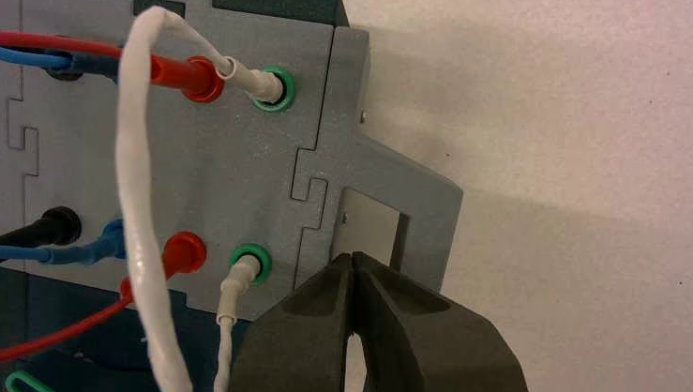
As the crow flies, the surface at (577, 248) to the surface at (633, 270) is 23 mm.
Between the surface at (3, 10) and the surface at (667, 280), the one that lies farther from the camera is the surface at (667, 280).
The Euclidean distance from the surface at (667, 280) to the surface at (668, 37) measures 90 mm.
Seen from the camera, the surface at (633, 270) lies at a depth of 158 mm.
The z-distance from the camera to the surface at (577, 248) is 159 mm.
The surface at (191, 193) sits 124 mm from the camera.
